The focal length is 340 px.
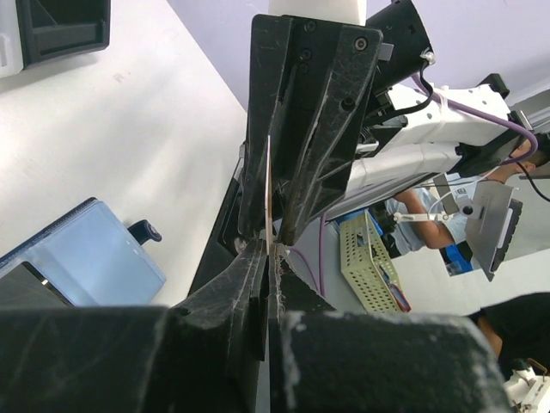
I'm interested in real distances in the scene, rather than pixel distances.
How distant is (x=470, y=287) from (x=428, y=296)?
0.948 feet

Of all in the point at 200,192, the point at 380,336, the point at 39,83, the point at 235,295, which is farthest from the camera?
the point at 200,192

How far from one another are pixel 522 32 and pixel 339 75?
2.198ft

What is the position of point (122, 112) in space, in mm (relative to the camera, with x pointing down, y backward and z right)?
(-111, -380, -178)

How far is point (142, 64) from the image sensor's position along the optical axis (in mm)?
450

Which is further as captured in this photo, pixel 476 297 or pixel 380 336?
pixel 476 297

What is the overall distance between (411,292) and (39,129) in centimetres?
260.2

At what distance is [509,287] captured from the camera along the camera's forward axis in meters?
2.253

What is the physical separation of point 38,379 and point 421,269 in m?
2.785

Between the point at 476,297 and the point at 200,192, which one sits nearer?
the point at 200,192

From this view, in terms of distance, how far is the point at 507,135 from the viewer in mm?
402

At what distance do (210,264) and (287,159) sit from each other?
24.6 centimetres

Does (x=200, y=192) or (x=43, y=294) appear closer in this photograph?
(x=43, y=294)

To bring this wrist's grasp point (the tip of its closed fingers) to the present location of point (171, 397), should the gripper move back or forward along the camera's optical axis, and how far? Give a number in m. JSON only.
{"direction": "back", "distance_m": 0.112}

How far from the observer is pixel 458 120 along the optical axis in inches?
14.72

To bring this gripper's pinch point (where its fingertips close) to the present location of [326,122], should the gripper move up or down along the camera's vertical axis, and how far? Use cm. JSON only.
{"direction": "up", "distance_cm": 6.2}

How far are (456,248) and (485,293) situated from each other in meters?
0.381

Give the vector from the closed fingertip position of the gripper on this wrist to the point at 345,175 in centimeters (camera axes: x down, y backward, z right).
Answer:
(-3.8, -6.5, 4.7)

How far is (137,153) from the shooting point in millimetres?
377

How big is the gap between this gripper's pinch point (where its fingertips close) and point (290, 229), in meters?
0.019

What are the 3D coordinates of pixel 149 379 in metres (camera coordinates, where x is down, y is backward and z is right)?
(0.016, -0.031, -0.012)

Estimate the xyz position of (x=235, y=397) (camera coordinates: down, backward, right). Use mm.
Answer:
(41, -73, -10)

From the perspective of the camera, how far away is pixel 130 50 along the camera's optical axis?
43.8 cm

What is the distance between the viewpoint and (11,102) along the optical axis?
273 millimetres

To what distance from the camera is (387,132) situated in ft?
1.079

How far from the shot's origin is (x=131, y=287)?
0.289 meters

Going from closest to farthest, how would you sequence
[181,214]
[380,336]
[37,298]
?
[380,336] → [37,298] → [181,214]
